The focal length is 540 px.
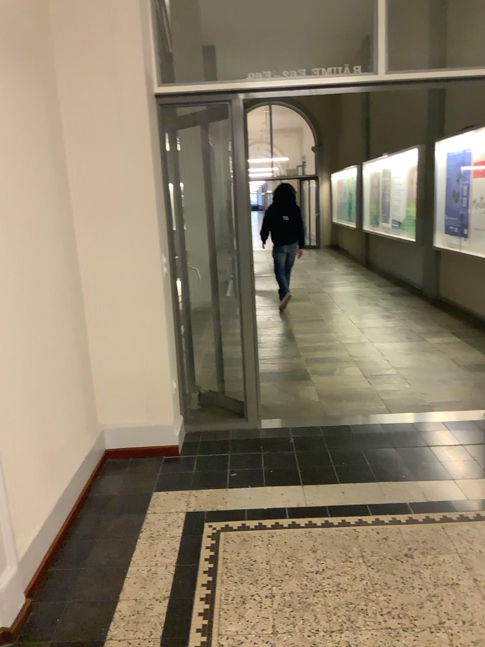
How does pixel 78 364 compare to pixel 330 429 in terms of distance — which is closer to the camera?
pixel 78 364

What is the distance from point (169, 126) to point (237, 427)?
1.98 meters

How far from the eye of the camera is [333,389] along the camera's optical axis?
427 cm

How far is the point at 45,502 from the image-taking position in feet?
7.97

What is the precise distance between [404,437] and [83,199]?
7.92 ft

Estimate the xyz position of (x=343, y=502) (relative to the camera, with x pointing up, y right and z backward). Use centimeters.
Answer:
(-93, 51, -269)

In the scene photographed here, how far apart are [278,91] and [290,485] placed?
2.24 metres

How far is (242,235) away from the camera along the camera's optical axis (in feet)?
11.1

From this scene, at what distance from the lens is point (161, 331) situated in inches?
128

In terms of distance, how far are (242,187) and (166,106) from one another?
2.14 feet

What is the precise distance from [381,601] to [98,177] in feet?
8.18

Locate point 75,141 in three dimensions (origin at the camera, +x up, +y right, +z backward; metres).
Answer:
(0.97, -0.92, -2.97)

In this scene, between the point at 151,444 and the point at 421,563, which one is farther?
the point at 151,444

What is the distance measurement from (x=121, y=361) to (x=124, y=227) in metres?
0.80

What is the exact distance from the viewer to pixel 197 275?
347 cm

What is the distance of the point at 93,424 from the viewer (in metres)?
3.24

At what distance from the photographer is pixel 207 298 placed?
138 inches

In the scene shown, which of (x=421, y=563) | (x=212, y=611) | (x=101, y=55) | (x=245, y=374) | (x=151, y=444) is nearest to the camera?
(x=212, y=611)

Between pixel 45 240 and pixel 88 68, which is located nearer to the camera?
pixel 45 240

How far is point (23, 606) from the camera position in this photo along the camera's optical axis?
206cm

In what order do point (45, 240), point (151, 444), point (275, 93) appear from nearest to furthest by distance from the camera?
point (45, 240) < point (275, 93) < point (151, 444)

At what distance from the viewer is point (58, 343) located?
107 inches

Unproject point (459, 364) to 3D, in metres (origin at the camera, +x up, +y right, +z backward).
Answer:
(-0.42, 1.92, -4.73)
